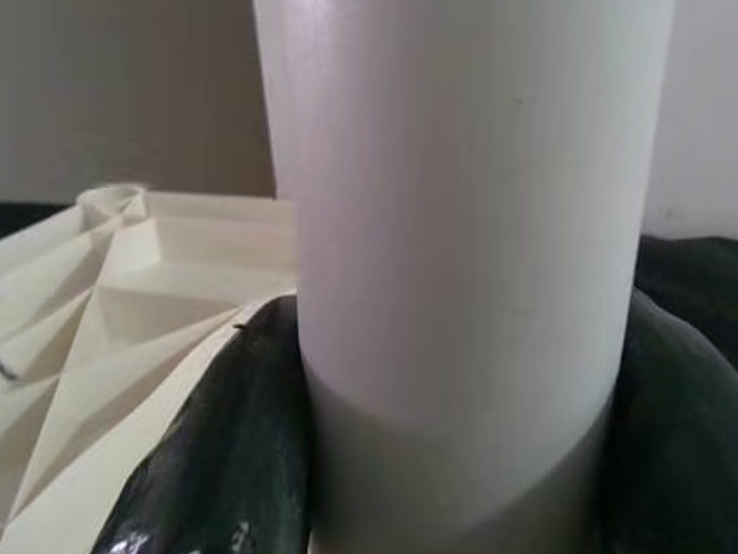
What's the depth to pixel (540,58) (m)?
0.056
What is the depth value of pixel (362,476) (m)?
0.071
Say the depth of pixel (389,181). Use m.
0.060
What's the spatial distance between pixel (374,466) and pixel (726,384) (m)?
0.034
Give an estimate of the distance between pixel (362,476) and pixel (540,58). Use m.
0.043
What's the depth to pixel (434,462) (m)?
0.067
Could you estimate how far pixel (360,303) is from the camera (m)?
0.065
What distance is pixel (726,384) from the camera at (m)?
0.065
